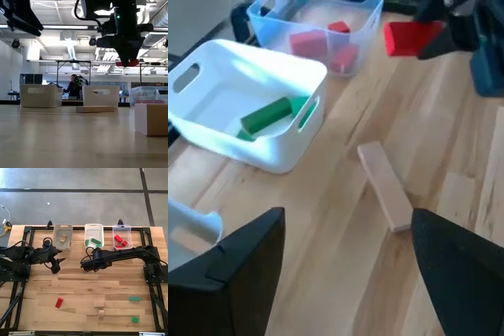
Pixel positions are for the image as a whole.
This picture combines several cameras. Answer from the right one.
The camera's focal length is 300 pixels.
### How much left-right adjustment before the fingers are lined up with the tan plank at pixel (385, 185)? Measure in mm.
58 millimetres to the right

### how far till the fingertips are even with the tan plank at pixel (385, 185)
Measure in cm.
23.3 centimetres

